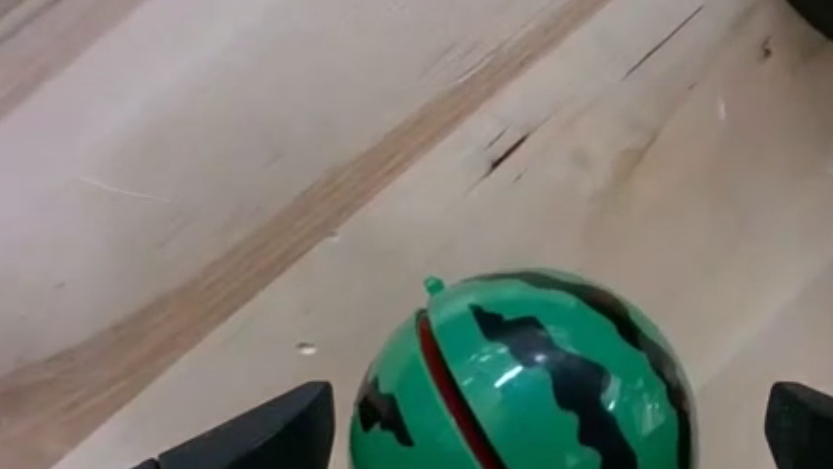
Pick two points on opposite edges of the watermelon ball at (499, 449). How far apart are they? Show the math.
True size: about 5.5 cm
Edge pixels: (350, 449), (693, 449)
Apparent size = 693 - 350 = 343 px
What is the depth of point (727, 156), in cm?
15.6
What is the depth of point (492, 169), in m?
0.144
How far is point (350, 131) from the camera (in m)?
0.137
